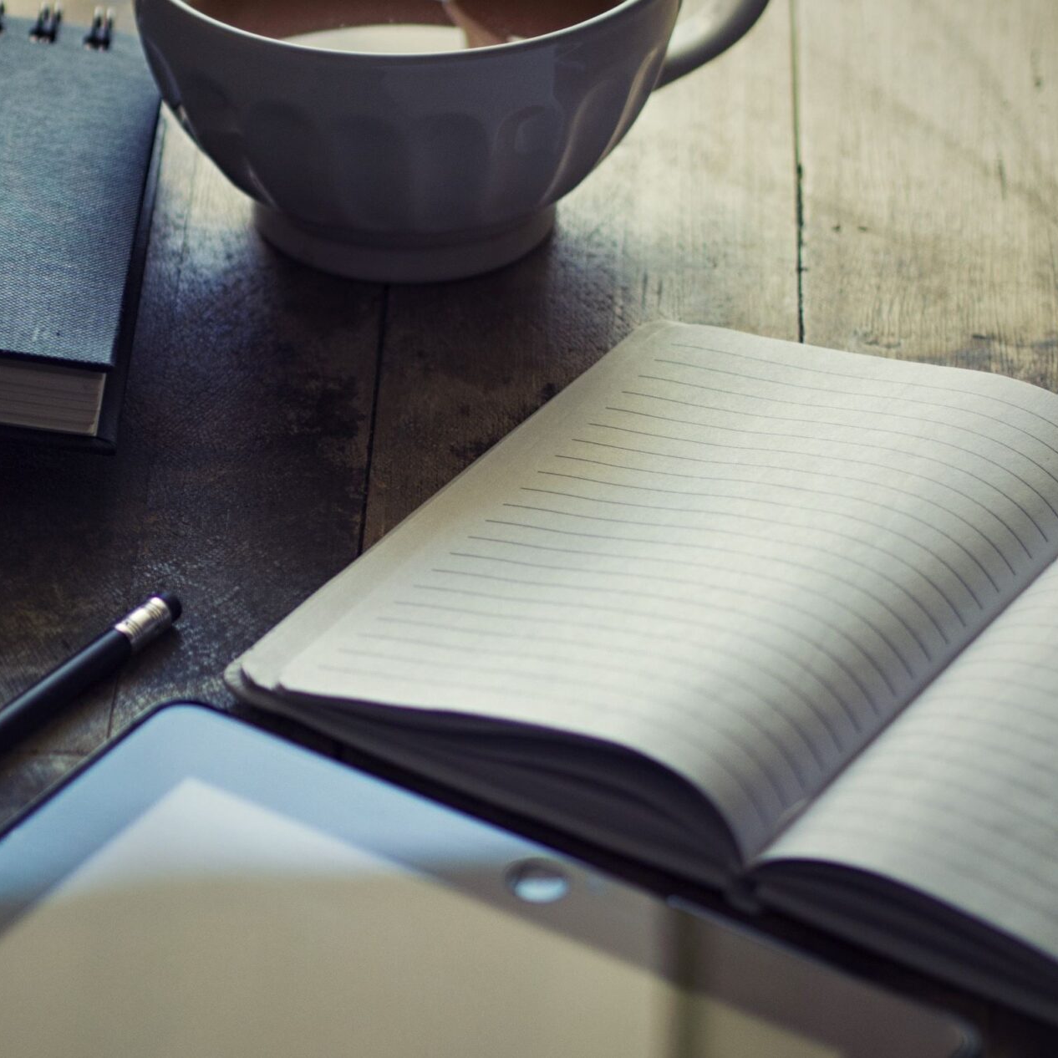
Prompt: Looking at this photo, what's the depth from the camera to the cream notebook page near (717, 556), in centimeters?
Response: About 54.2 cm.

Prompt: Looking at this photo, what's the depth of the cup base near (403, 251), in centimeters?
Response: About 65.9 cm.

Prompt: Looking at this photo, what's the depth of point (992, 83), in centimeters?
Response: About 74.7 cm.

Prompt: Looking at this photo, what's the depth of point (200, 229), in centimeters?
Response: About 68.8 cm.

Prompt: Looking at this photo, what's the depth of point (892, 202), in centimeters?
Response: About 70.1 cm.

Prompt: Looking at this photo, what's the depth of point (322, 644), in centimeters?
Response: About 53.9 cm.

